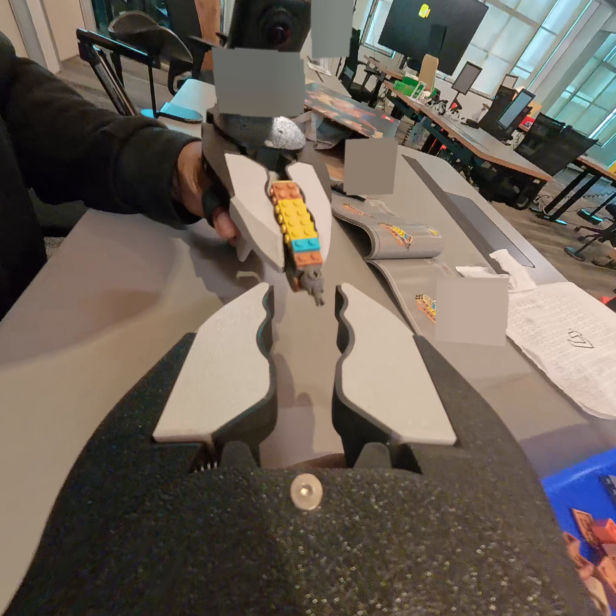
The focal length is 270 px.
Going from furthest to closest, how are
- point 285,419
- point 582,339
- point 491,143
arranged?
point 491,143
point 582,339
point 285,419

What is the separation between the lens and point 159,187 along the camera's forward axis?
0.831 feet

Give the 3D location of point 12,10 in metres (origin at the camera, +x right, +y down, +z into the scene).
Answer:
(-2.211, -2.225, 1.966)

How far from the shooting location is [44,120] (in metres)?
0.251

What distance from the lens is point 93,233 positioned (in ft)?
0.830

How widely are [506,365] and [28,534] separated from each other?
1.309 feet

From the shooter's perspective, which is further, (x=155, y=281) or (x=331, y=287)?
(x=331, y=287)

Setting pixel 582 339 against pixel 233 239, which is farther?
pixel 582 339

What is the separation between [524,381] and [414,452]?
0.324 m

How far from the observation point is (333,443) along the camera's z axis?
19.5 centimetres

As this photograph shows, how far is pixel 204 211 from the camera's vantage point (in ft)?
0.649

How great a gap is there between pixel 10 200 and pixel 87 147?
0.090 meters

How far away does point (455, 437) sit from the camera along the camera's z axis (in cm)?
6.4

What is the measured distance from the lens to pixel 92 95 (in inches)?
87.76

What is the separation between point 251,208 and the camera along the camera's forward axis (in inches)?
6.61

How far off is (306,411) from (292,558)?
16.7 centimetres

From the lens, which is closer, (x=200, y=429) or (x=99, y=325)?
(x=200, y=429)

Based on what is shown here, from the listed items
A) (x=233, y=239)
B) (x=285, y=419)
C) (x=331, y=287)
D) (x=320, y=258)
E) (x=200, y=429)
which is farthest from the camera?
(x=331, y=287)

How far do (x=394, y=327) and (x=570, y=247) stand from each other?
4.536m

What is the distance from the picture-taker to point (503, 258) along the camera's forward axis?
0.412 metres

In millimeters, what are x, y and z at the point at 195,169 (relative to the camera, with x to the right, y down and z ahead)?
(-94, -116, 222)

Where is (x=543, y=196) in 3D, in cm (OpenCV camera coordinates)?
(392.7, -187.4, 452.3)
